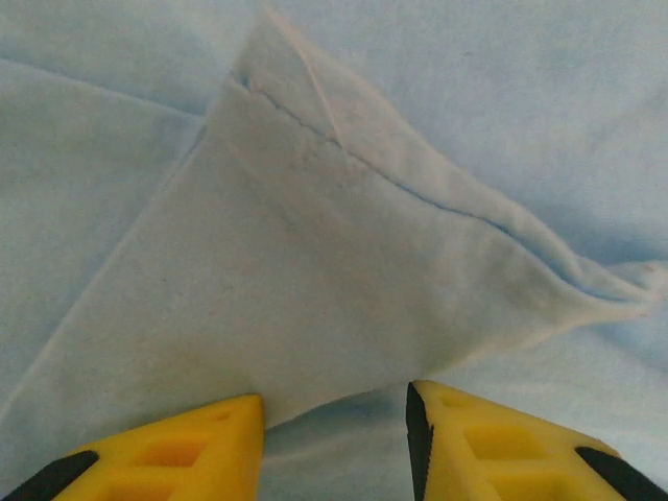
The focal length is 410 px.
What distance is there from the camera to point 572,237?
10.2 cm

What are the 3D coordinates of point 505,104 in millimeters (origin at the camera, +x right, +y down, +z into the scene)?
(42, -34, 96)

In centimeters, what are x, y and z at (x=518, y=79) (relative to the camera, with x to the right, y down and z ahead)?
(4.4, -4.0, 9.5)

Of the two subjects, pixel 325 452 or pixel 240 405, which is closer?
pixel 240 405

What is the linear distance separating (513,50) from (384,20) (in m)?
0.031

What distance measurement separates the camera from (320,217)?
0.302 ft

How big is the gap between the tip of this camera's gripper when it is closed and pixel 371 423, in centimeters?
1.8

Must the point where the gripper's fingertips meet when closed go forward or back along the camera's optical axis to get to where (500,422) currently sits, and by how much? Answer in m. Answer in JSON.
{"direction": "back", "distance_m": 0.022}

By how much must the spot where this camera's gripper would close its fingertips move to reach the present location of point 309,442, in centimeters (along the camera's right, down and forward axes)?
(-0.6, 1.3, 1.0)

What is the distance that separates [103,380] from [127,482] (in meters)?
0.039

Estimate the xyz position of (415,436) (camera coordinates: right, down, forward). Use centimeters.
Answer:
(1.8, 3.8, 8.3)

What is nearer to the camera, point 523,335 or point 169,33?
point 169,33

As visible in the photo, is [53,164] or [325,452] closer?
[53,164]

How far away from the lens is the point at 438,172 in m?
0.095

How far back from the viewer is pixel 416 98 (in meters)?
0.092

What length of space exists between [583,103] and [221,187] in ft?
0.287

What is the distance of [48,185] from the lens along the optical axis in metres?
0.084

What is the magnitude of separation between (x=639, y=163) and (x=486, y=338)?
0.190ft

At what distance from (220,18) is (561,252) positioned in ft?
0.311

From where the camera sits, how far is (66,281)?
0.088 meters

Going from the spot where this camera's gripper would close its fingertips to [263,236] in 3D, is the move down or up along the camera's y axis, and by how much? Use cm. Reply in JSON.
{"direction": "up", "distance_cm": 3.8}

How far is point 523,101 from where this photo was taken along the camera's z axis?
9.6 centimetres

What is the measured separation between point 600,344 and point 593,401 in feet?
0.054

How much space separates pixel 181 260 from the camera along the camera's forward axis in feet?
0.296

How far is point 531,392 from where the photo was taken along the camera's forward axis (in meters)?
0.109
